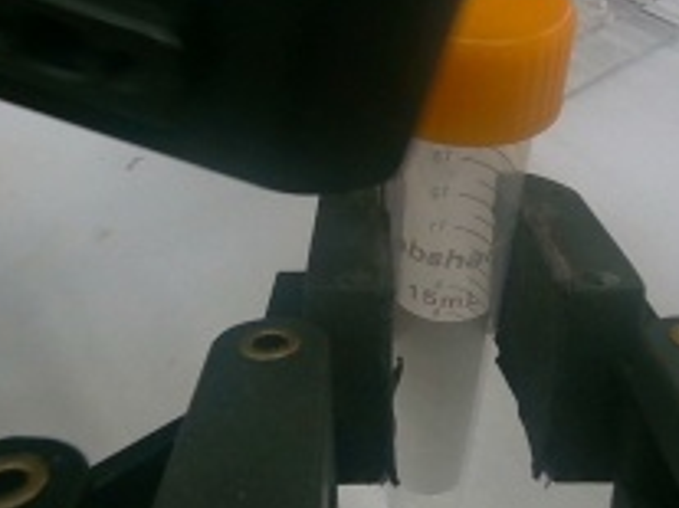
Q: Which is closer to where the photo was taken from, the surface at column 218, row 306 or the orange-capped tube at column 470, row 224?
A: orange-capped tube at column 470, row 224
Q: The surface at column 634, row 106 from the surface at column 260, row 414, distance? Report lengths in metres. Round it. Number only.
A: 0.27
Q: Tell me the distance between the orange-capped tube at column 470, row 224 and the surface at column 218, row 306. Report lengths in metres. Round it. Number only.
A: 0.17
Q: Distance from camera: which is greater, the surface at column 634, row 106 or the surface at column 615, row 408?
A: surface at column 634, row 106
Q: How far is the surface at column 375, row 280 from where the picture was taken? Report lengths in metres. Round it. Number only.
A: 0.07
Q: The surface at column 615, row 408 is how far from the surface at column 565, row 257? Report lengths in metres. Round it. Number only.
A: 0.02
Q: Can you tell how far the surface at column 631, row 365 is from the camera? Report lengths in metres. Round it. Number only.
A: 0.07
